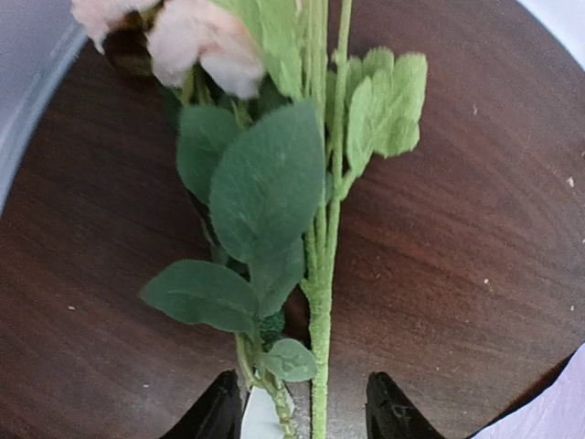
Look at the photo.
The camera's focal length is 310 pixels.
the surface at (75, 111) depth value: 122 mm
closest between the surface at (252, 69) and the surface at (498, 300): the surface at (252, 69)
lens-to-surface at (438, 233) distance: 159 mm
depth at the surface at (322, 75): 114 mm
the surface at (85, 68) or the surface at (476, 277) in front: the surface at (85, 68)
